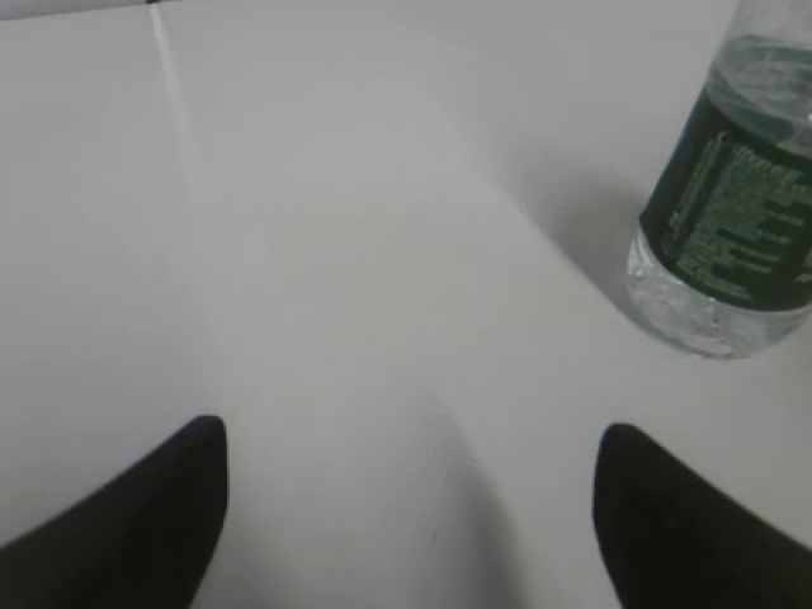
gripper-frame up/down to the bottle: 28 mm up
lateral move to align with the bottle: 89 mm to the right
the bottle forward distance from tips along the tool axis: 69 mm
